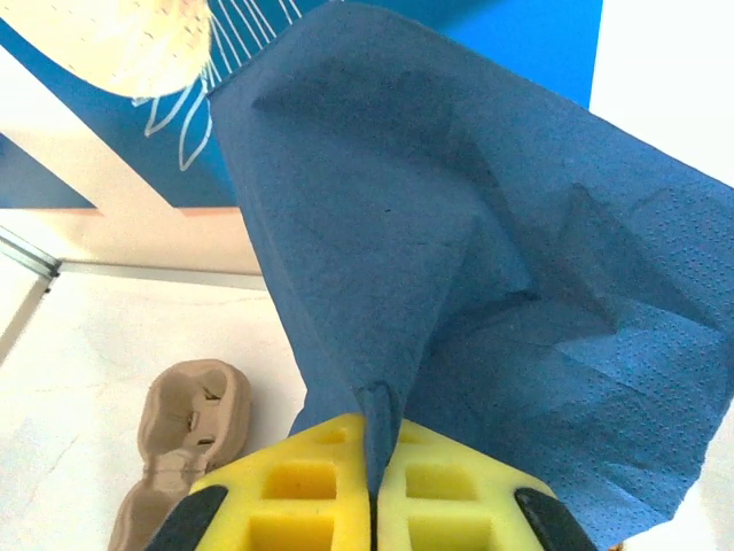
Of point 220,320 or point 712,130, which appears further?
point 220,320

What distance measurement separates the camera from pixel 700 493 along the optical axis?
34.4 centimetres

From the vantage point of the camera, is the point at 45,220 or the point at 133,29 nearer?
the point at 133,29

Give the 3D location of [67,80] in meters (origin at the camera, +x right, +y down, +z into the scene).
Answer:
(-0.241, -0.157, 0.361)

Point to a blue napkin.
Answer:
[459,230]

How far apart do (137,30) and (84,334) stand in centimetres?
49.0

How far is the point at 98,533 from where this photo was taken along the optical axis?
48.1 centimetres

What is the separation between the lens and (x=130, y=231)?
0.589 metres

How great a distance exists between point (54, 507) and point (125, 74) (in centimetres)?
48.7

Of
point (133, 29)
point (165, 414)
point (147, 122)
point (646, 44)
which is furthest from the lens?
point (165, 414)

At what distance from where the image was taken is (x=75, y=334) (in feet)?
2.116

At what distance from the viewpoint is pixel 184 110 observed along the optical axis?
0.360m

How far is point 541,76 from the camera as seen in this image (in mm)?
259

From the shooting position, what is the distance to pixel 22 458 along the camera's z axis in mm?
563

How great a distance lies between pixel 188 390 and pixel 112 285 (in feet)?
0.959

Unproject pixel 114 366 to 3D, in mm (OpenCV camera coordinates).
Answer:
(-331, 120, 590)

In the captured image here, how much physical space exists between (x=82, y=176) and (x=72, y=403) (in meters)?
0.299

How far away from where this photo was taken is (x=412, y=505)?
60 mm
